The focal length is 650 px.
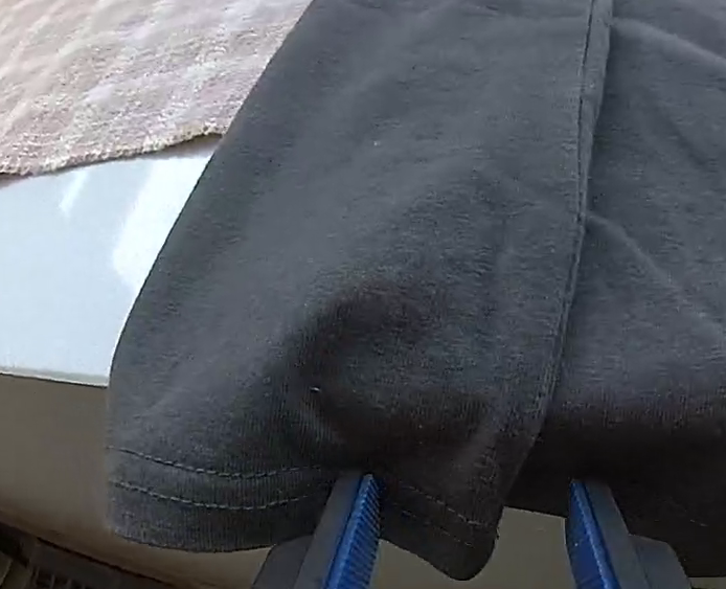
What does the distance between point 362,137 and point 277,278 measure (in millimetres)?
43

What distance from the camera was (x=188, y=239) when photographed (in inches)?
5.94

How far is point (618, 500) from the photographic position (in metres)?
0.109

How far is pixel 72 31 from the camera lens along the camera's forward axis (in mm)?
272

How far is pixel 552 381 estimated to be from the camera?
108 mm

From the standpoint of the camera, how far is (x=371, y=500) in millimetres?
112

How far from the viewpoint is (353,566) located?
3.73 inches

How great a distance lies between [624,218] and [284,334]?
72 millimetres

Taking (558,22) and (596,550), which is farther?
(558,22)

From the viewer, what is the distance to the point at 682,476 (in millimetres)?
103

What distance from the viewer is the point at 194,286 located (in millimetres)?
143

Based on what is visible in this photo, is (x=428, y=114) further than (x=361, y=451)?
Yes

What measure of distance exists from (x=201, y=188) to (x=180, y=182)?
0.075ft

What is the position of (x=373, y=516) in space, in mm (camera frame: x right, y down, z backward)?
(1, 40, -111)

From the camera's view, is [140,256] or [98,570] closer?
[140,256]

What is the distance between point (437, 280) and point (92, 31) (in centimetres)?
23.1

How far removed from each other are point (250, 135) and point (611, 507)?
0.124 metres

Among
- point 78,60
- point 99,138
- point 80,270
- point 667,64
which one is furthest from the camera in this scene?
point 78,60

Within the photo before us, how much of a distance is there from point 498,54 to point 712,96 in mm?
56

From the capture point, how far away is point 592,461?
4.22 inches

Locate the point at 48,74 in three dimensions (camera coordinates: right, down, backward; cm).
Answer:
(-14.2, -9.5, -24.8)

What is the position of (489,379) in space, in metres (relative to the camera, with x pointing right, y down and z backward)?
(0.022, 0.015, -0.111)

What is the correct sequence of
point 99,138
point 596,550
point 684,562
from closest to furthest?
point 596,550 < point 684,562 < point 99,138
